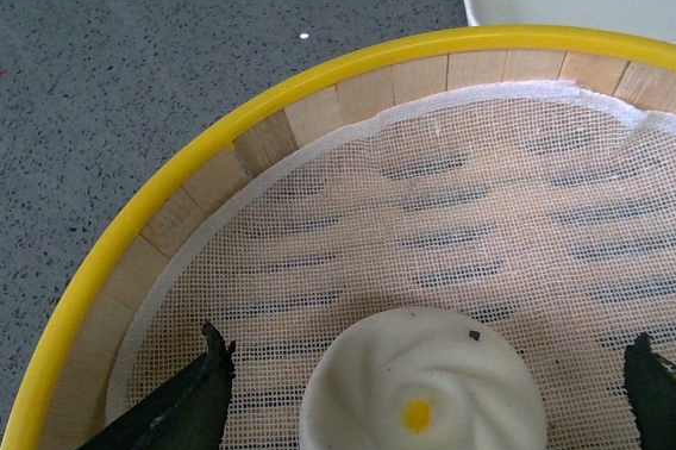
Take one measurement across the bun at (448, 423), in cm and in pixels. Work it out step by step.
Actual span ≈ 5.3 cm
Edge pixels: (300, 423), (544, 423)
Span in the image = 544 − 300 = 244 px
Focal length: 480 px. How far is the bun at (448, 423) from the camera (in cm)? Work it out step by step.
Distance = focal length × actual span / span in the image = 480 × 5.3 / 244 = 10.4 cm
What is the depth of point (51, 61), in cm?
24.7
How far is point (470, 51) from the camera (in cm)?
13.9
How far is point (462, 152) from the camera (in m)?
0.154
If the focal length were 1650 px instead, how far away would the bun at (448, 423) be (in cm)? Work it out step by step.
Distance = focal length × actual span / span in the image = 1650 × 5.3 / 244 = 35.8 cm
